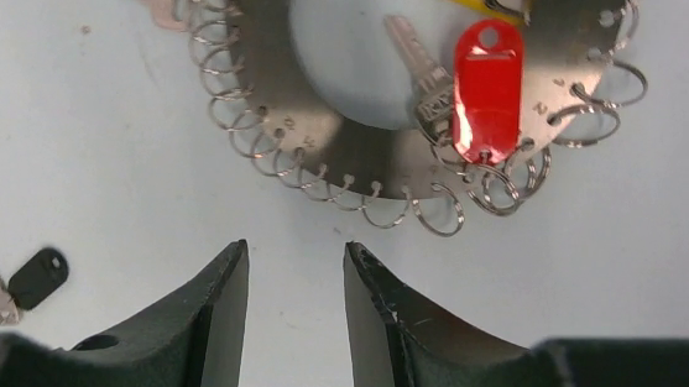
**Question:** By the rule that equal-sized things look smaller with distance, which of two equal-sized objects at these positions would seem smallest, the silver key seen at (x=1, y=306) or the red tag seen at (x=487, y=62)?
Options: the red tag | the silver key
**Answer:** the silver key

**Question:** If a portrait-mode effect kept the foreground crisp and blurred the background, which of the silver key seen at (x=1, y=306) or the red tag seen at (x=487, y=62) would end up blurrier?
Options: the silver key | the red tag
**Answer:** the silver key

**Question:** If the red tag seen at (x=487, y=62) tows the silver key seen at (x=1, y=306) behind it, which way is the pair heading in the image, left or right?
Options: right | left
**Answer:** right

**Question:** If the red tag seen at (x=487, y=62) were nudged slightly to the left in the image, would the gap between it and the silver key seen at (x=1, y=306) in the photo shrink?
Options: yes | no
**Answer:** yes

